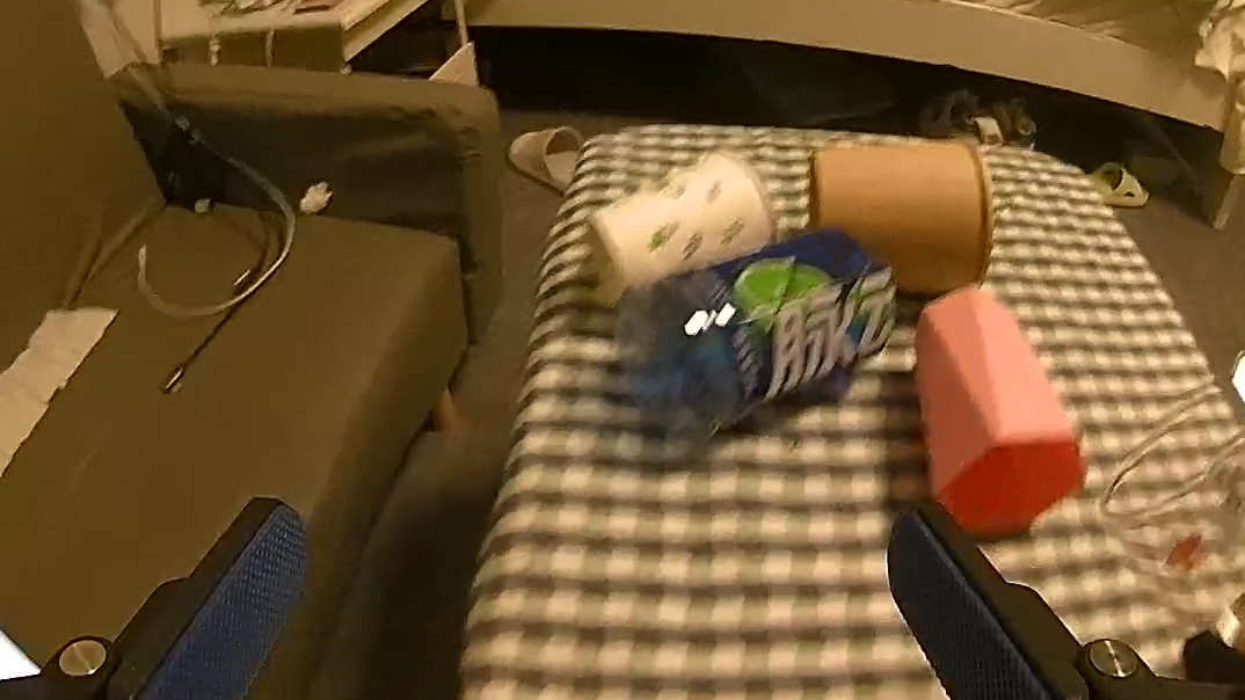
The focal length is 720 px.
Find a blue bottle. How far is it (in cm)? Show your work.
Location: (761, 335)
Opposite edges: (731, 259), (781, 403)
Apparent size = √((781 − 731)² + (403 − 259)²) = 152 px
Actual size ≈ 6.1 cm
Distance from the camera = focal length × actual size / apparent size = 720 × 6.1 / 152 = 28.9 cm
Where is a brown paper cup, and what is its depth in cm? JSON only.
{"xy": [900, 213], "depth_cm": 31.7}
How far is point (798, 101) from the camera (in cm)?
162.6
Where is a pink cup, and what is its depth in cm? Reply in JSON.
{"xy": [992, 428], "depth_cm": 22.8}
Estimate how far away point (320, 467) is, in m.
0.552
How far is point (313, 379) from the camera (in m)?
0.617
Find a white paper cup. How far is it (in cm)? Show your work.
Location: (679, 219)
Opposite edges: (595, 251), (763, 192)
Apparent size = √((763 − 595)² + (251 − 192)²) = 178 px
Actual size ≈ 8.5 cm
Distance from the camera = focal length × actual size / apparent size = 720 × 8.5 / 178 = 34.4 cm
